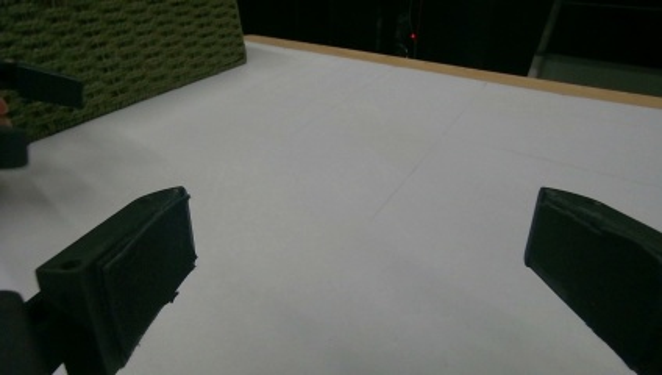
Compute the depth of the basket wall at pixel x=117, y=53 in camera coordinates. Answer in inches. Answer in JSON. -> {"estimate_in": 14.1}
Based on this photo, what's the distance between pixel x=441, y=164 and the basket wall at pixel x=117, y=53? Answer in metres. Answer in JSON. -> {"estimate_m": 0.348}
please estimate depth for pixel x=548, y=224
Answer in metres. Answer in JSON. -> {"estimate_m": 0.082}
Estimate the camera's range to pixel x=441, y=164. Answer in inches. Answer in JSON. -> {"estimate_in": 10.6}
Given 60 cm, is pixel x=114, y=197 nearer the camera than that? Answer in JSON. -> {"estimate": true}
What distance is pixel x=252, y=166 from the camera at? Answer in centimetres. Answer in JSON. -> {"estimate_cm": 27.7}
